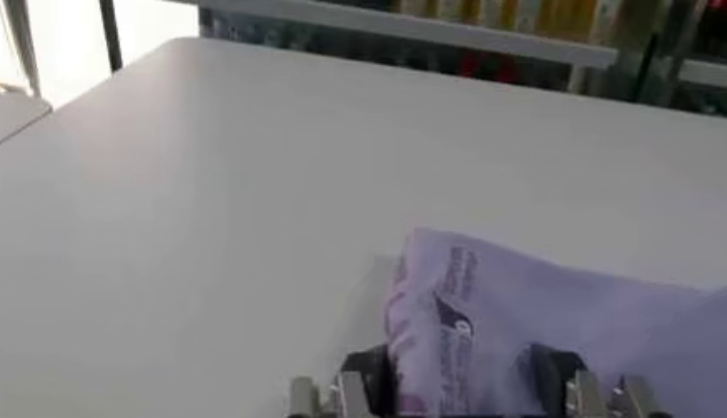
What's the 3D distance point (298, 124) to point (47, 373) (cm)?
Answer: 25.3
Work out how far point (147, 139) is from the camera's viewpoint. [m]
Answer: 0.379
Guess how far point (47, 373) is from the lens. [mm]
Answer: 214
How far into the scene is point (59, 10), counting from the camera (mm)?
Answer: 1793
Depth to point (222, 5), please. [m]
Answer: 1.064
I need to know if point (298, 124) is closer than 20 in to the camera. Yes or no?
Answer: yes
